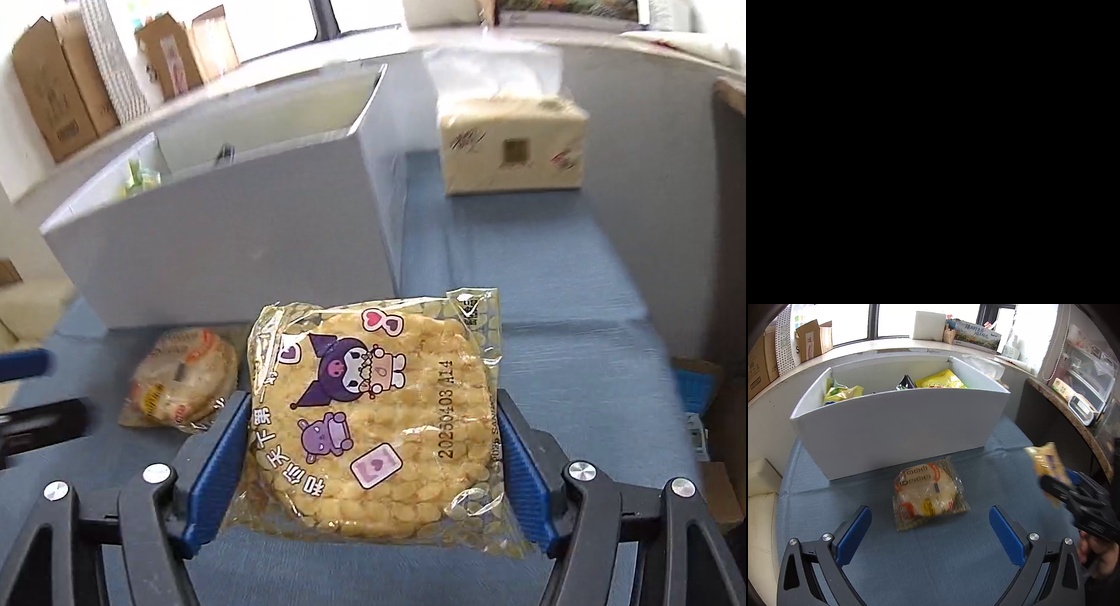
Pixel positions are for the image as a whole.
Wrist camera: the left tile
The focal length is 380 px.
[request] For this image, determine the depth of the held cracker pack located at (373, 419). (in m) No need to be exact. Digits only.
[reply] 0.10
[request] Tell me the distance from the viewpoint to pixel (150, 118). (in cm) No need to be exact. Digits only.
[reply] 51
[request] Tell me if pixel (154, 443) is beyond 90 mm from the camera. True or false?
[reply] True
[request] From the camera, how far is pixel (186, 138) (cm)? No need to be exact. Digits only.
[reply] 37
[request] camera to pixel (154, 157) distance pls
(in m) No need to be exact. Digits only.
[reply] 0.37
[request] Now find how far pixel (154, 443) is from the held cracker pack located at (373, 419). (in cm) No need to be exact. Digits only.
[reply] 18
